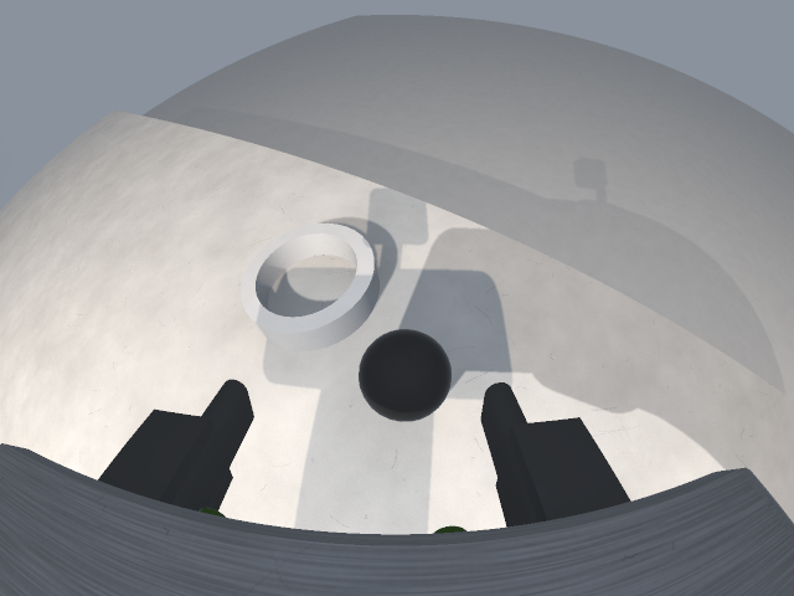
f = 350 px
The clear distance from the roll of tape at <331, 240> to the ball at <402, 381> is 3.2 centimetres.
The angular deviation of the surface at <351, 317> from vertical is 1 deg.
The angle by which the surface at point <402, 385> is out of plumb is 55 deg.
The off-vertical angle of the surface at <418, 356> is 69 deg.
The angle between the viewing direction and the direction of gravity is 37 deg.
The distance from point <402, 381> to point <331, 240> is 14.3 centimetres.
